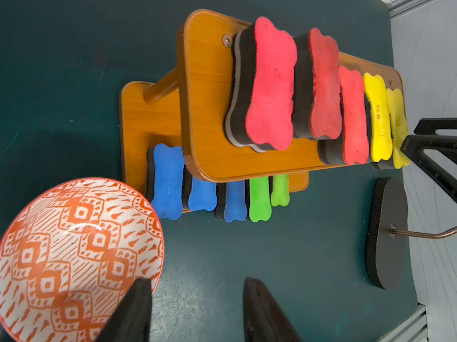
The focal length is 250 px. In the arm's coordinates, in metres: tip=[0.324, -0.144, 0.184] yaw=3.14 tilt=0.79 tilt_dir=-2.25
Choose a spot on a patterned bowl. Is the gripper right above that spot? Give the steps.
Patterned bowl: pixel (82, 241)
Spot straight below the gripper: (105, 231)
Offset right in the picture ≈ -0.019 m
Offset up in the picture ≈ -0.007 m
Picture right, in the arm's axes = (cos(yaw), sin(yaw)) = (cos(3.14), sin(3.14)) = (-1.000, 0.002)
Picture up, in the arm's axes = (-sin(yaw), cos(yaw)) = (-0.002, -1.000)
Move = offset right × picture right + offset up × picture up = -0.019 × (-1.000, 0.002) + (-0.007) × (-0.002, -1.000) = (0.019, 0.007) m
Target = tip + move = (0.324, -0.144) + (0.019, 0.007) = (0.343, -0.137) m
Length of the move = √(0.019² + 0.007²) = 0.02025 m
Lined up (within 0.02 m)? 0.02025 ≥ 0.02, so no
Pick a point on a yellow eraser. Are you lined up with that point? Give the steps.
Yellow eraser: pixel (381, 142)
Spot straight below the gripper: (105, 231)
Offset right in the picture ≈ 0.183 m
Offset up in the picture ≈ 0.071 m
Picture right, in the arm's axes = (cos(yaw), sin(yaw)) = (cos(3.14), sin(3.14)) = (-1.000, 0.002)
Picture up, in the arm's axes = (-sin(yaw), cos(yaw)) = (-0.002, -1.000)
Move = offset right × picture right + offset up × picture up = 0.183 × (-1.000, 0.002) + 0.071 × (-0.002, -1.000) = (-0.183, -0.071) m
Target = tip + move = (0.324, -0.144) + (-0.183, -0.071) = (0.141, -0.215) m
Length of the move = √((-0.183)² + (-0.071)²) = 0.196 m
Lined up (within 0.02 m)? 0.196 ≥ 0.02, so no
